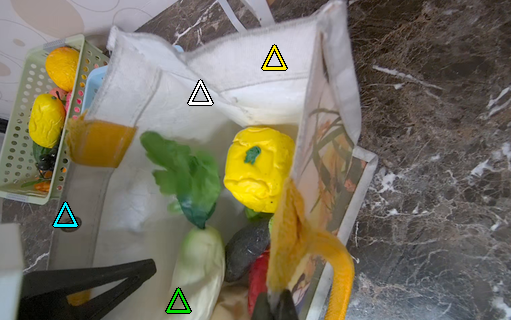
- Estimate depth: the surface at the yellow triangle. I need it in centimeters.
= 11.0
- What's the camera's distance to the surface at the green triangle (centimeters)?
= 22.1
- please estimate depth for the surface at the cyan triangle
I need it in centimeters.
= 19.0
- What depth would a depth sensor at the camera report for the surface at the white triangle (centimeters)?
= 17.5
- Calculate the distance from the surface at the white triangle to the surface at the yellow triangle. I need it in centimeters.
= 8.1
